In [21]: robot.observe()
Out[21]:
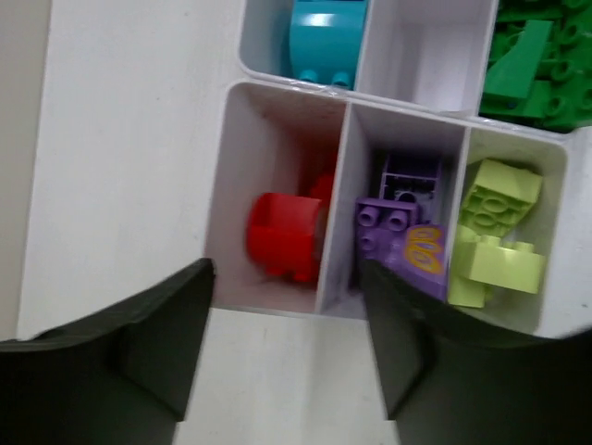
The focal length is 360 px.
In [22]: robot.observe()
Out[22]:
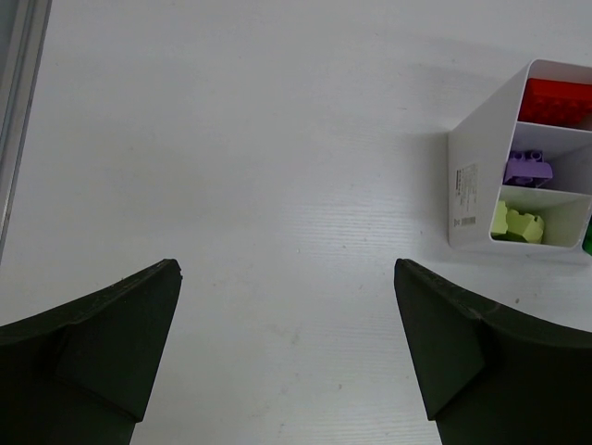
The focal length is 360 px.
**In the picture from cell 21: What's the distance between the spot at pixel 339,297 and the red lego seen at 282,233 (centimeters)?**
4.4

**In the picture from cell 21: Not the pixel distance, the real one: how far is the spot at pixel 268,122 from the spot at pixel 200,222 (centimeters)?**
14.9

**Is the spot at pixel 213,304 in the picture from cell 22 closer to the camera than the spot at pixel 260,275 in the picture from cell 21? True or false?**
False

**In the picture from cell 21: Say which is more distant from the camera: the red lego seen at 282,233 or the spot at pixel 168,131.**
spot at pixel 168,131

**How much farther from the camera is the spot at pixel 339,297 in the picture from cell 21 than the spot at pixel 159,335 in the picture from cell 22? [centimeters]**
5.4

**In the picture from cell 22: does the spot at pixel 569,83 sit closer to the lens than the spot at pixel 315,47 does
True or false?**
True

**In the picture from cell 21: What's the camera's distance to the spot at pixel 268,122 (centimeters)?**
18.0

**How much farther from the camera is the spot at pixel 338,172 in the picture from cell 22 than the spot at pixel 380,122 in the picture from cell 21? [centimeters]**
22.6

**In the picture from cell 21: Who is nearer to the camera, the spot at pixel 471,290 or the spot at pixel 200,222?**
spot at pixel 471,290

